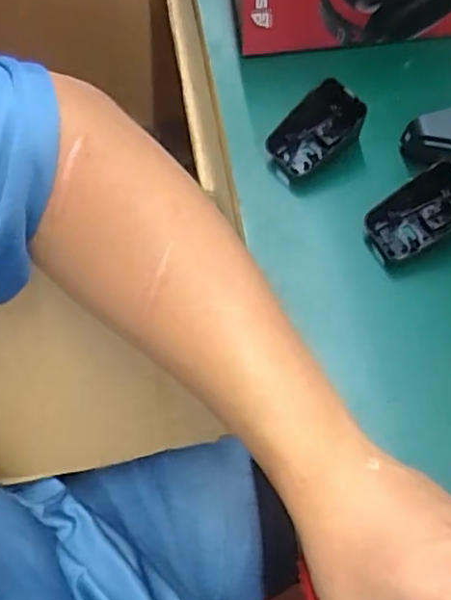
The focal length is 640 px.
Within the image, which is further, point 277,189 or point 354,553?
point 277,189

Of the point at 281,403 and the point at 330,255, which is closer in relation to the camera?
the point at 281,403

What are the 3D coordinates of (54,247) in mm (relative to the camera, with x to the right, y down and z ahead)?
(-85, -27, 321)

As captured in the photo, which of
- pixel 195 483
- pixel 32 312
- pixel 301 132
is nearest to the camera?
pixel 32 312

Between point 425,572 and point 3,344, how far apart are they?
10.92 inches

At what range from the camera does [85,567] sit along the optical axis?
436 millimetres

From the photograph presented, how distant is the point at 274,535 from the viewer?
20.80 inches

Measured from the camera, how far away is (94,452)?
0.459 metres

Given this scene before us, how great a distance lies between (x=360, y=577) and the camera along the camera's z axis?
29.7cm

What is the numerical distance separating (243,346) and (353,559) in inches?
4.30

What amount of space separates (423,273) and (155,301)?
0.201 metres

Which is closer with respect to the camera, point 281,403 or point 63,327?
point 281,403

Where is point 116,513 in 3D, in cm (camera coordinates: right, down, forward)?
(-8.1, 15.8, 49.7)

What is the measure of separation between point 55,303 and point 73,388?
0.063m

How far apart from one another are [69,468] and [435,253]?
0.293m

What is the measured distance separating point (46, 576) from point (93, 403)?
4.12 inches

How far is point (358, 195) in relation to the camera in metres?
0.446

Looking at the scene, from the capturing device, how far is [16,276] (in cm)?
33.6

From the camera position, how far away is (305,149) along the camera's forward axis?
1.503 feet

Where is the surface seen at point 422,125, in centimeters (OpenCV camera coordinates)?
(13.2, -11.7, 41.5)

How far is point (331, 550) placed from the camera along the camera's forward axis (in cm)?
30.8

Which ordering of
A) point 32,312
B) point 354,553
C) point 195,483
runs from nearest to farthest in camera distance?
point 354,553 → point 32,312 → point 195,483

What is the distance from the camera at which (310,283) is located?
0.445 metres
